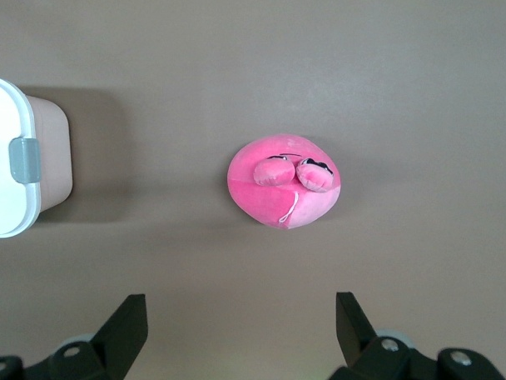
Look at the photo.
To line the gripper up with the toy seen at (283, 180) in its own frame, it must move 30 mm up.
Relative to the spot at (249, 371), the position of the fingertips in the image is higher.
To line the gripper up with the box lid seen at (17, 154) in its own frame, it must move 64 mm up.
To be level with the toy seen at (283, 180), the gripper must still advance 266 mm.
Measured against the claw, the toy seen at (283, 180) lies right.
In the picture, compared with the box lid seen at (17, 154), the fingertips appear lower.
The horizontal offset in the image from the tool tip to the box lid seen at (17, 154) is 330 mm left.
